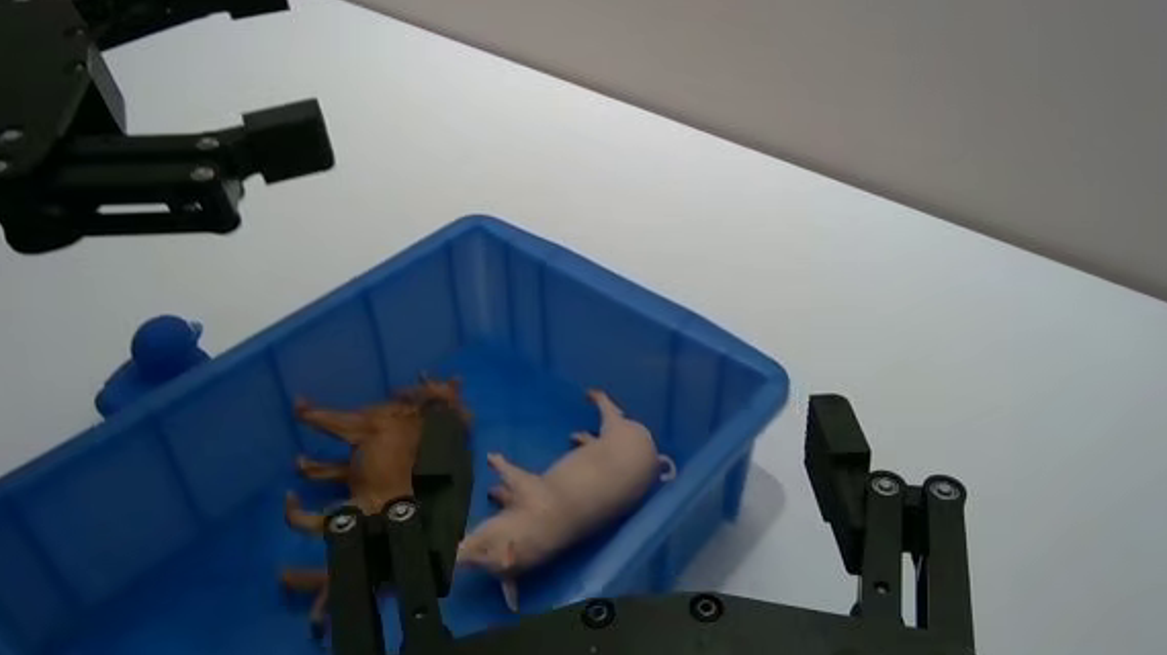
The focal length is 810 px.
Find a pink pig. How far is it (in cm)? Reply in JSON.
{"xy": [551, 508], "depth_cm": 30.4}
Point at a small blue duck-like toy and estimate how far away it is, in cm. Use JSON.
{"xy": [164, 342], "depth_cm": 36.1}
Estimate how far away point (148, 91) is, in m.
0.667
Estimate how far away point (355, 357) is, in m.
0.353
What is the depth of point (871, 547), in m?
0.140
